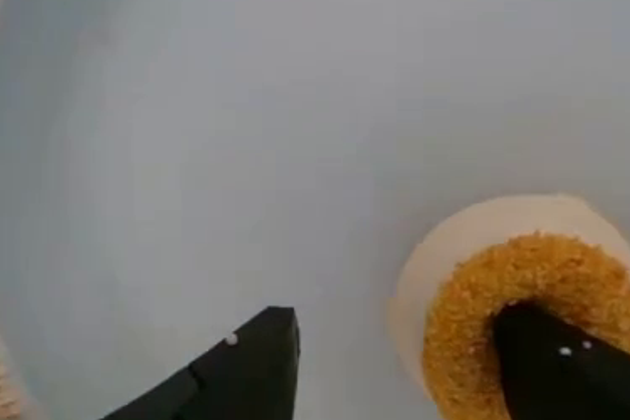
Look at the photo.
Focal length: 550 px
[request] How far does the orange-topped donut at column 462, row 328 lie from the point of view of this shot? I need it in centimeters. Tell me briefly.
[reply] 9.8 cm or so.
[request] Where's the orange-topped donut at column 462, row 328 relative to the claw, left or right? Tell me briefly.
[reply] I'd say right.
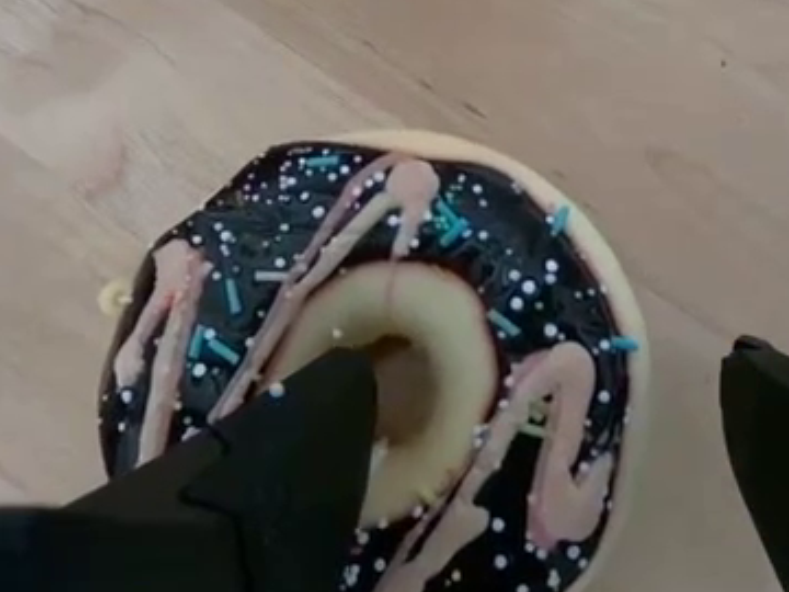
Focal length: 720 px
[request] How far does the chocolate donut at column 498, row 395 lie from the point of view of this shot? I need it in centimeters. Tell me briefly.
[reply] 9.7 cm or so.
